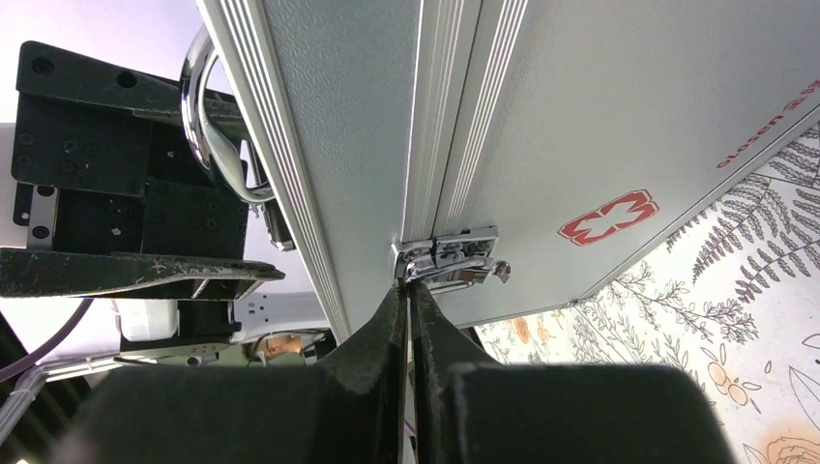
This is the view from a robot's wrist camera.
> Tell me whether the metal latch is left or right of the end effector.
Right.
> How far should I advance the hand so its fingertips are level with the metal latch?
About 5 mm.
